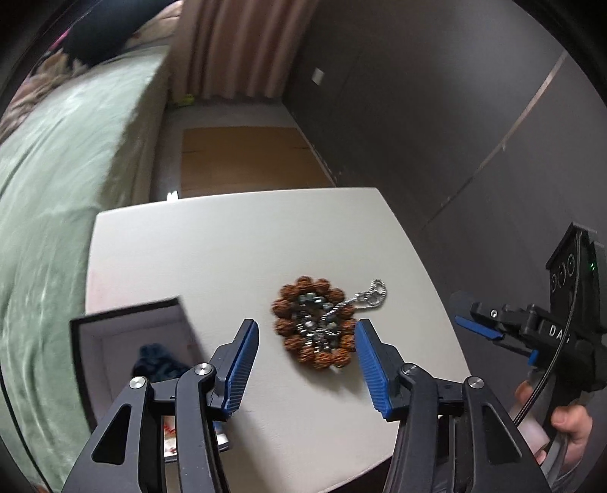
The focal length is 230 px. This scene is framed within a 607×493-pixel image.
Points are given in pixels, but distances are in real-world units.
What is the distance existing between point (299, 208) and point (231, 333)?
0.187 m

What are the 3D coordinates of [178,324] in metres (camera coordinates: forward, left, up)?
(0.188, 0.118, -0.057)

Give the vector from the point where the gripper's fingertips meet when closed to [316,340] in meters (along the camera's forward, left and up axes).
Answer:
(0.086, -0.011, -0.039)

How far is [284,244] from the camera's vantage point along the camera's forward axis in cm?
27.5

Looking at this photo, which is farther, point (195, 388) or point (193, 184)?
point (193, 184)

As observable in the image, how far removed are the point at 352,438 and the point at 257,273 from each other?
20.2 cm

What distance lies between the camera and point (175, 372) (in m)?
0.156

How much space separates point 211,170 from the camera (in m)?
0.902

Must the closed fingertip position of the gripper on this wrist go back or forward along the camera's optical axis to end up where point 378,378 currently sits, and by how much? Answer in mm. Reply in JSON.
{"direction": "back", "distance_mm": 55}

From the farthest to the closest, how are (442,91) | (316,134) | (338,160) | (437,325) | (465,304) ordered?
(316,134), (338,160), (442,91), (437,325), (465,304)

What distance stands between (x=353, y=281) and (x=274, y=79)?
1.581m

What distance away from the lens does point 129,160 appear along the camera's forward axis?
383 mm

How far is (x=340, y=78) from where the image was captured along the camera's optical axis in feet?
2.810

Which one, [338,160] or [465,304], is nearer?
[465,304]

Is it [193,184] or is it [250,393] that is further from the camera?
[193,184]

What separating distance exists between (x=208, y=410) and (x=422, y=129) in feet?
2.717

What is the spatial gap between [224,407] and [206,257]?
0.198 metres

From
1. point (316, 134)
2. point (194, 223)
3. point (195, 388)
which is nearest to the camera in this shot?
point (195, 388)

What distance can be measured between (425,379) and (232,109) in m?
1.622

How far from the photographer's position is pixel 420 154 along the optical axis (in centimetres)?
63.5

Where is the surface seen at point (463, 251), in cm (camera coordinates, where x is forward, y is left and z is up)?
(56.9, -46.0, 3.4)

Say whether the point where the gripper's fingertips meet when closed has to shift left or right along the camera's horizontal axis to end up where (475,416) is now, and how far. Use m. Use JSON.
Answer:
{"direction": "right", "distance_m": 0.052}

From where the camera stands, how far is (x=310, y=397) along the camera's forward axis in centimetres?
19.7

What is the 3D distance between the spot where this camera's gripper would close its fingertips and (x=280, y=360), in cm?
10.0

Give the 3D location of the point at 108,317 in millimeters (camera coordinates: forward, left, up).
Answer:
(127, 150, -41)

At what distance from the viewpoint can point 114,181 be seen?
29.0 cm

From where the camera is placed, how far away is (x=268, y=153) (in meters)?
1.063
